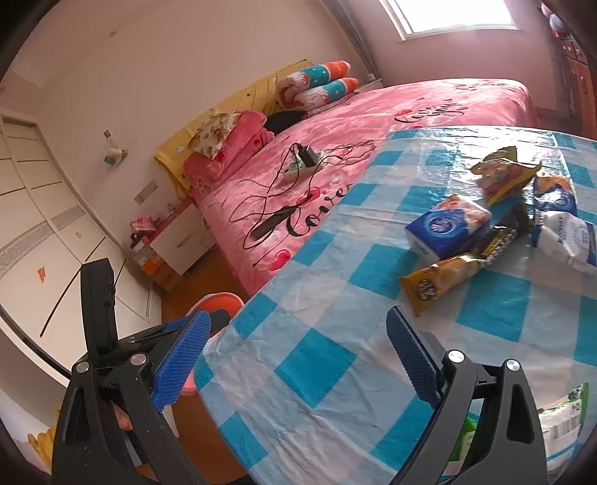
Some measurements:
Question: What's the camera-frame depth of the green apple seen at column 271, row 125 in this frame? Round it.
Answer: Not visible.

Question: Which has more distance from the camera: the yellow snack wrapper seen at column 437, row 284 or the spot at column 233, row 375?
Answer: The spot at column 233, row 375.

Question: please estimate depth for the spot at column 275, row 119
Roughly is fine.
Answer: 1778 mm.

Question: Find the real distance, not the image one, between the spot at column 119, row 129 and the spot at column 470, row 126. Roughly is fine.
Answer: 2414 mm.

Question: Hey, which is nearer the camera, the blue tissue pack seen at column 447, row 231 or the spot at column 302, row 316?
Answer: The blue tissue pack seen at column 447, row 231.

